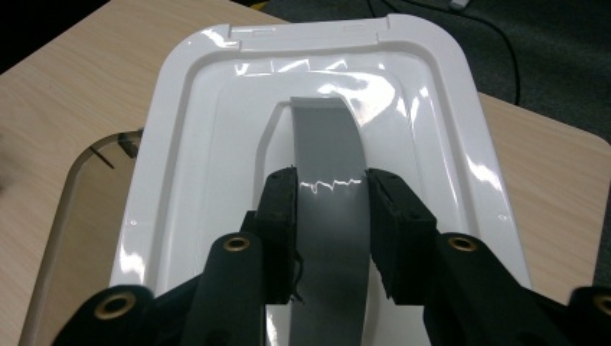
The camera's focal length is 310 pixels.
[request] In this image, is the spot at (239, 253) over 3cm away from the camera? Yes or no?
[reply] Yes
[request] I need to know: is the spot at (559, 203) nearer the camera than the spot at (366, 201) is? Yes or no?
[reply] No
[request] Tell me the distance from the camera to the spot at (124, 129). Reply in plain English.
[reply] Close to 42.1cm.
